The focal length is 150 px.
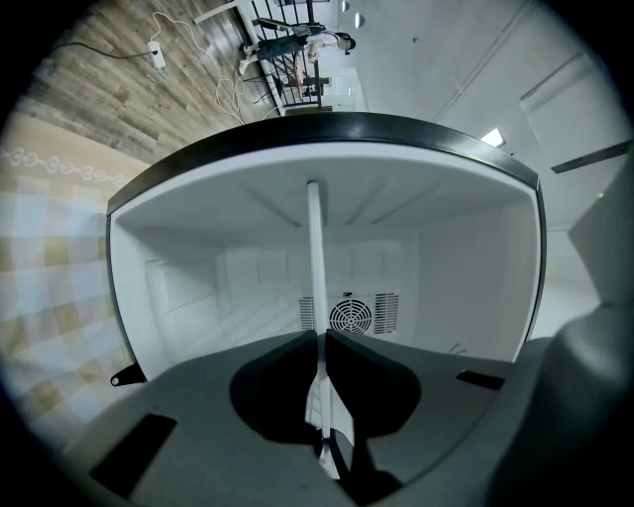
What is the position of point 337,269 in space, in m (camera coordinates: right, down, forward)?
(0.033, 0.028, 0.265)

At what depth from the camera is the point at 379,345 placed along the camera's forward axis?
72 mm

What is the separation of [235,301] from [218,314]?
4.5 cm

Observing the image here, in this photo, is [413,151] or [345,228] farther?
[345,228]

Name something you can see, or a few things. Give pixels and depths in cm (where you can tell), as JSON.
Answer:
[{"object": "shelf", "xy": [313, 248]}, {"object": "fan vent", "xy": [349, 316], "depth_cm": 26.9}]

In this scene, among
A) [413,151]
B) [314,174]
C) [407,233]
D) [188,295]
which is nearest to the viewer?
[413,151]

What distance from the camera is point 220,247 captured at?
0.250 m

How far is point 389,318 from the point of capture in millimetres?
263

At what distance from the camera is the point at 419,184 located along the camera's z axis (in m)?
0.099

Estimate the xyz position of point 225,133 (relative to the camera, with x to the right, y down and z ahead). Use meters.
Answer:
(-0.052, -0.068, 0.061)

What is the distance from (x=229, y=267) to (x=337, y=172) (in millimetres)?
279

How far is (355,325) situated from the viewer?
0.882 feet

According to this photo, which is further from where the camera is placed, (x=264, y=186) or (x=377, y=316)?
(x=377, y=316)

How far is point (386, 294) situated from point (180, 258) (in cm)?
34.4

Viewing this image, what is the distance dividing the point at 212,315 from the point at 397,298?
340 millimetres

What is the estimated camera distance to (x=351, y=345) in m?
0.077

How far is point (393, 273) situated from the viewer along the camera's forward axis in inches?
10.06

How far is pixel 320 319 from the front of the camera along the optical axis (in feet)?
0.322
